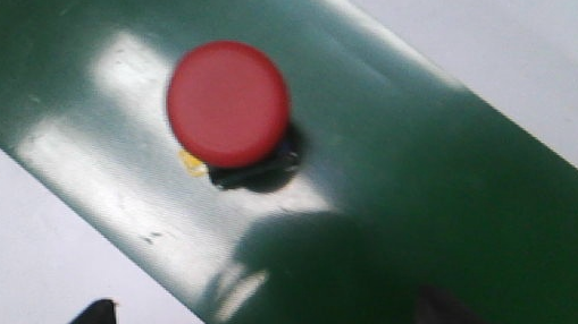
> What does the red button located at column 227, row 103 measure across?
approximately 3.8 centimeters
